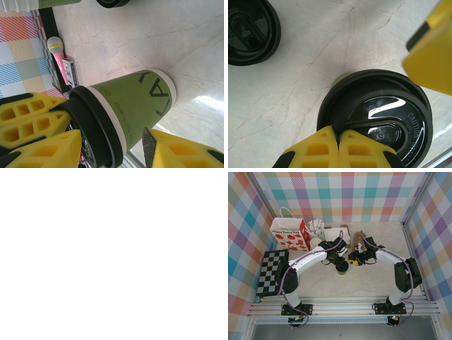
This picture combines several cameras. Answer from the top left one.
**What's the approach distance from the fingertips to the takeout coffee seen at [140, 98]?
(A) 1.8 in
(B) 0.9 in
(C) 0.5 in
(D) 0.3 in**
A

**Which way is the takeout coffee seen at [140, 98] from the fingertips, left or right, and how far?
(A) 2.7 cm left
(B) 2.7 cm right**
B

